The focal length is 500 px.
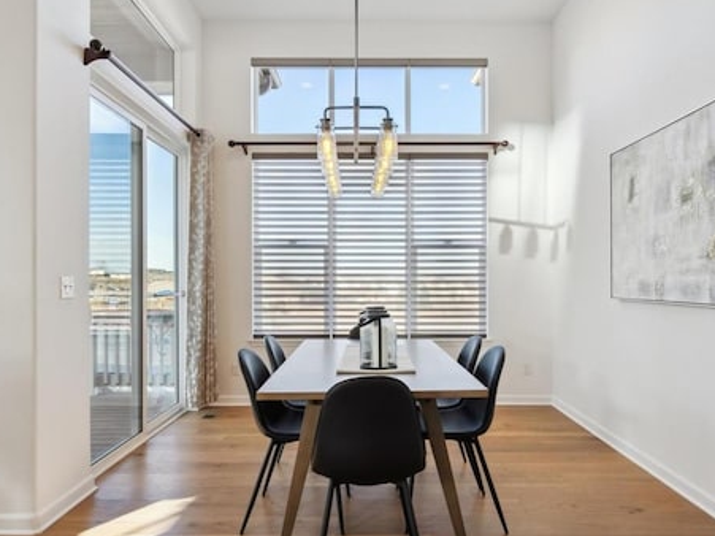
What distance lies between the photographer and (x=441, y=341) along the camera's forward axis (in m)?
4.93

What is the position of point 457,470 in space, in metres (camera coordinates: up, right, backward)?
(-1.30, 0.64, -3.16)

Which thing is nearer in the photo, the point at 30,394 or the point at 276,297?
the point at 30,394

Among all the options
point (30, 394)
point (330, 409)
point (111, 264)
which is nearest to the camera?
point (330, 409)

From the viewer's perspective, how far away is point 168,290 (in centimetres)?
443

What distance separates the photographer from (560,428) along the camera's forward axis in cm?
404

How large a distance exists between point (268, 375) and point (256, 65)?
3.41 m

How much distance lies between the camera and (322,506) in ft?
8.61

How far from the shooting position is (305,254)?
16.5 feet

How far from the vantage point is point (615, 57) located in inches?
147

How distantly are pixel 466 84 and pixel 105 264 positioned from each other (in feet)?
12.1

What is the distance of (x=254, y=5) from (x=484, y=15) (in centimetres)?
213

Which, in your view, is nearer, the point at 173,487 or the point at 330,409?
the point at 330,409

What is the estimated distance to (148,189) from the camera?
3.98 m

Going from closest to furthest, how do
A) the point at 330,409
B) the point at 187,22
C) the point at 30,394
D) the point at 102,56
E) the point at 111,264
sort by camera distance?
1. the point at 330,409
2. the point at 30,394
3. the point at 102,56
4. the point at 111,264
5. the point at 187,22

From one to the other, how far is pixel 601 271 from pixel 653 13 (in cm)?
174

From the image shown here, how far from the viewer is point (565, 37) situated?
4.67 metres

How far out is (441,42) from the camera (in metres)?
5.01

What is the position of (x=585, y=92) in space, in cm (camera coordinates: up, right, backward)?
(143, 188, -422)

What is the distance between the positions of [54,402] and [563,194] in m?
4.20

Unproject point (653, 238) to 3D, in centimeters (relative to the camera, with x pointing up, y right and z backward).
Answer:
(17, 181, -309)

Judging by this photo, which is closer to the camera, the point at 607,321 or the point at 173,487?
the point at 173,487

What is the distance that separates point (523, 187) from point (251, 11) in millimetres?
3061
